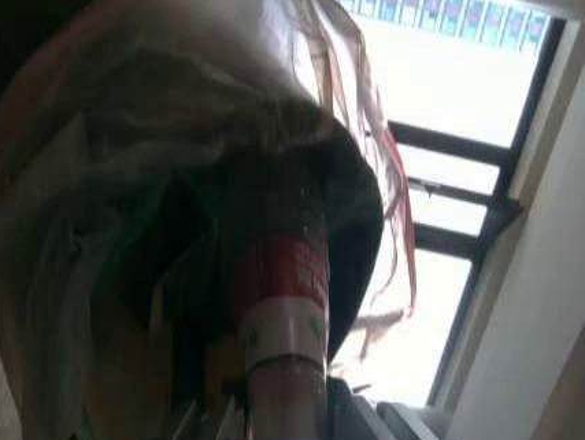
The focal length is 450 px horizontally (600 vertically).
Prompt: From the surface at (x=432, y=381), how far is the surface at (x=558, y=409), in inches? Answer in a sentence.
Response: The distance of the surface at (x=432, y=381) from the surface at (x=558, y=409) is about 60.5 inches.

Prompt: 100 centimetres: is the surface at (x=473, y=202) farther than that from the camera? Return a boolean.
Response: true

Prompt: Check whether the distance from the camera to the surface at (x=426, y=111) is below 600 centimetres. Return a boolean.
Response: true

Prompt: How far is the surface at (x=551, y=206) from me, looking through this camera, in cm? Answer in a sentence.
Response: The surface at (x=551, y=206) appears at a camera distance of 292.6 centimetres.

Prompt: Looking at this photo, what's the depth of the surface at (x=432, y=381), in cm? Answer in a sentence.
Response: The surface at (x=432, y=381) lies at roughly 411.8 centimetres from the camera.

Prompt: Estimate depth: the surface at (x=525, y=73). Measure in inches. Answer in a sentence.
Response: The camera is separated from the surface at (x=525, y=73) by 125.5 inches.

